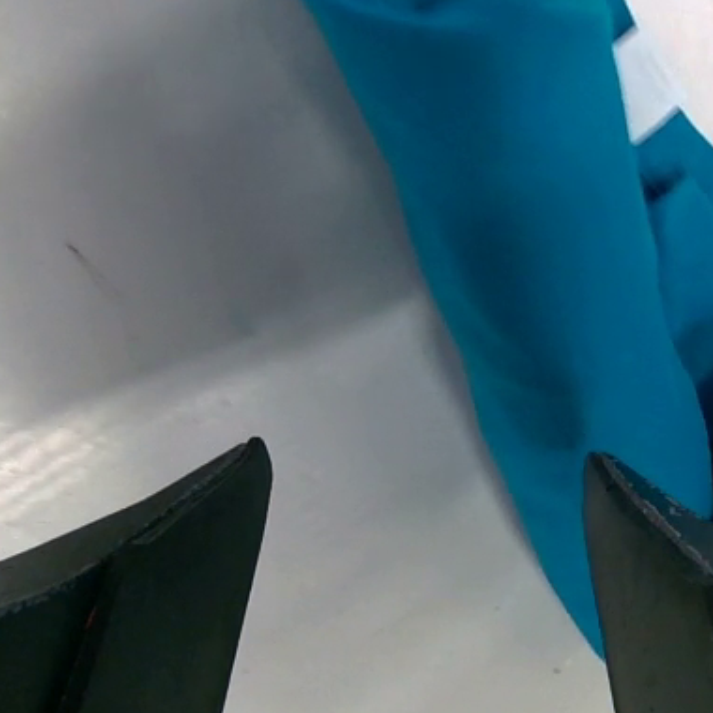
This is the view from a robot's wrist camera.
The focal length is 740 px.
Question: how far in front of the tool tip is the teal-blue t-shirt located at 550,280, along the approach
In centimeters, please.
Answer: 4 cm

